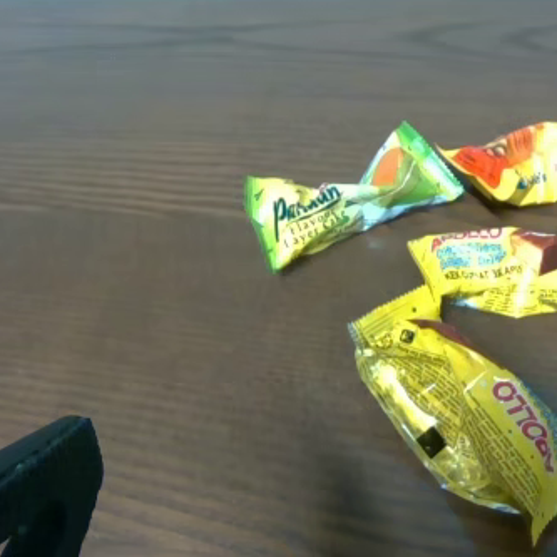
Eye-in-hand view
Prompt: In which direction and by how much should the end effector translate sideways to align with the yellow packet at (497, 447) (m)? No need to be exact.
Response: right: 0.06 metres

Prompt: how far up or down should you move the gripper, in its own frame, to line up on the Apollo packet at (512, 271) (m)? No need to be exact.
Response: down: 0.05 metres

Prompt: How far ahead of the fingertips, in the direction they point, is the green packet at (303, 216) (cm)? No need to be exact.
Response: 20 centimetres

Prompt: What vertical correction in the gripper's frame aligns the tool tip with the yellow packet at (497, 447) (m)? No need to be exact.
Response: down: 0.08 metres

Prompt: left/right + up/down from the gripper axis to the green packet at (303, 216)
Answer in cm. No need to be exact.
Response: left: 2 centimetres; down: 4 centimetres

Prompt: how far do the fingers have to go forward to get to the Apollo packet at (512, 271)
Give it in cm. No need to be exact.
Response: 16 centimetres

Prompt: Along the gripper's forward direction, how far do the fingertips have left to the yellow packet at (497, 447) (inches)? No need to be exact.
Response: 3 inches

